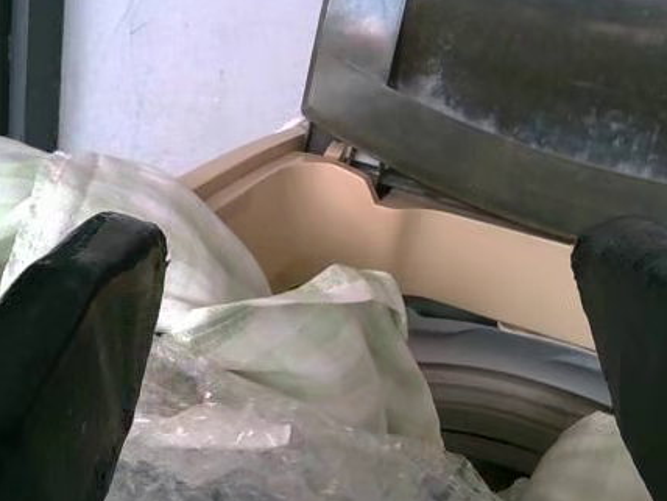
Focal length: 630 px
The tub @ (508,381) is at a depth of 43.8 centimetres.
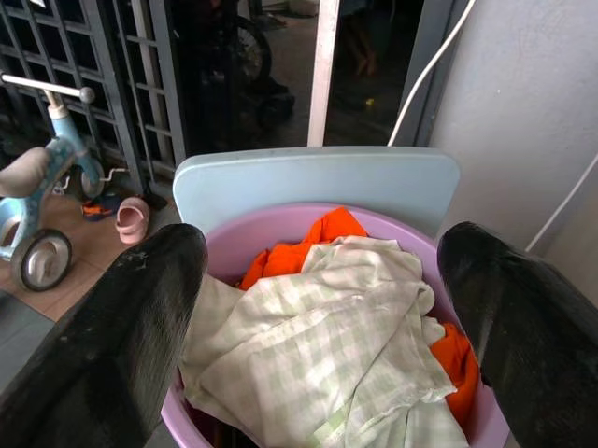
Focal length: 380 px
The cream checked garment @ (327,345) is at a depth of 33.3 centimetres.
